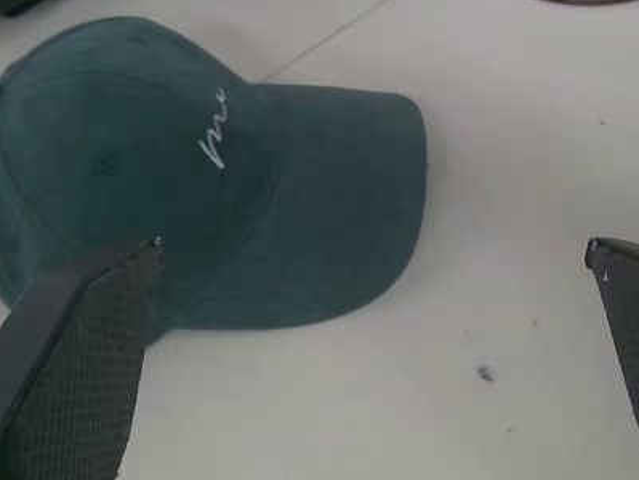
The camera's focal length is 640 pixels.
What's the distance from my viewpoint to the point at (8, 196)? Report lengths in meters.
0.286 m
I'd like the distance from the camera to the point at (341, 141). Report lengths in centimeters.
32.3 cm
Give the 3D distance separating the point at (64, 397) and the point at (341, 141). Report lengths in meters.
0.266 m
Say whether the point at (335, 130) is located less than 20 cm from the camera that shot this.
nope
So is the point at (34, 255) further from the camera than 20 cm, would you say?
yep
